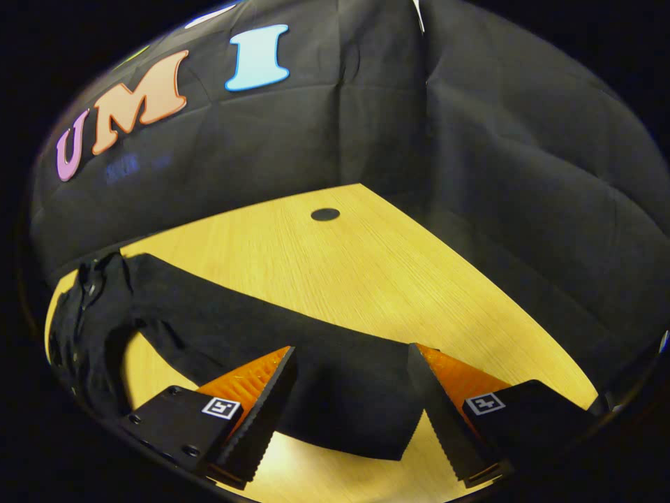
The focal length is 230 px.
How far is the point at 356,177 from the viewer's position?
1.949 feet

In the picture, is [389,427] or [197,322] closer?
[389,427]

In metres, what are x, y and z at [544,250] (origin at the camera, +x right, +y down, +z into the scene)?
(0.517, -0.022, 0.397)

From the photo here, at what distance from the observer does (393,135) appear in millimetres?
545

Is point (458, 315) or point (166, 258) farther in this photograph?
point (166, 258)

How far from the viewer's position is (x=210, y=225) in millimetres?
440

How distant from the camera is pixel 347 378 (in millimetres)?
151

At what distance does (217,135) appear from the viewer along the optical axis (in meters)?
0.446

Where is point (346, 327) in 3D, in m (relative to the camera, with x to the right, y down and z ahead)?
(0.010, 0.076, 0.196)

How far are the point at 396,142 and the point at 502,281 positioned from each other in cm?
54.2

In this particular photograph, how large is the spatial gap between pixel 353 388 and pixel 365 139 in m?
0.603

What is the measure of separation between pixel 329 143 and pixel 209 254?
16.14 inches

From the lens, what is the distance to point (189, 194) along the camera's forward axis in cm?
50.6

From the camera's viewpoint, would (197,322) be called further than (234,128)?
No

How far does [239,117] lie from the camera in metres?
0.434

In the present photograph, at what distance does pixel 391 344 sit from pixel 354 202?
335 millimetres

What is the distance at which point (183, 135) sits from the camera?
1.360ft

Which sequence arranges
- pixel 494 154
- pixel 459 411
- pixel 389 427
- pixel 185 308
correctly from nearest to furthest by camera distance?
pixel 459 411 → pixel 389 427 → pixel 185 308 → pixel 494 154

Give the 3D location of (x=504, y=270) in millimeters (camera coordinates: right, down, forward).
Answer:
(486, 49, 528)

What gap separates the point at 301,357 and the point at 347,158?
54.3 cm

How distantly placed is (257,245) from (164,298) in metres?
0.170

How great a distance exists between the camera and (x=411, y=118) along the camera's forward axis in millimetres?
523

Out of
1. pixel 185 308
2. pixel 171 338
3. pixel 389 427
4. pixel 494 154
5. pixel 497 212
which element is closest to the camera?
pixel 389 427
